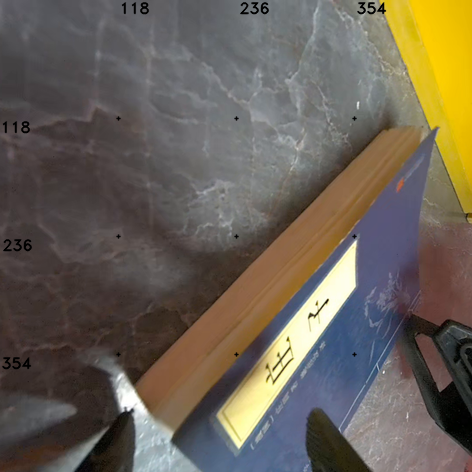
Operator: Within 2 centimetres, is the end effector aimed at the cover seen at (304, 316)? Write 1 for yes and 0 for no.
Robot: 0
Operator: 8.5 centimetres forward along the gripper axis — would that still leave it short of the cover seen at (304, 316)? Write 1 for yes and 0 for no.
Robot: 0
